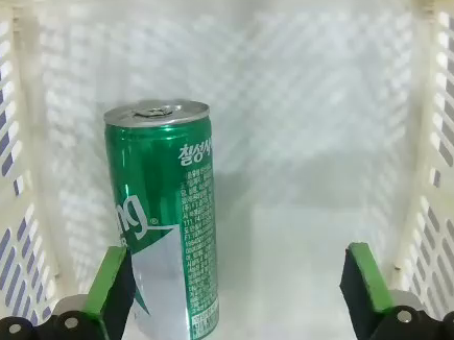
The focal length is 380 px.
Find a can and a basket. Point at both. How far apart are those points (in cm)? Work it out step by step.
Can: at (159, 140), depth ≈ 15.6 cm
Basket: at (355, 32), depth ≈ 19.0 cm
Offset across the image ≈ 11.6 cm
Depth offset = 19.0 − 15.6 = 3.4 cm
Distance = √(offset across the image² + depth offset²) = √(11.6² + 3.4²) = 12.1 cm
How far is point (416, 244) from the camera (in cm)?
20.7
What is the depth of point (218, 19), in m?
0.189
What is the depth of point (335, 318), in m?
0.248
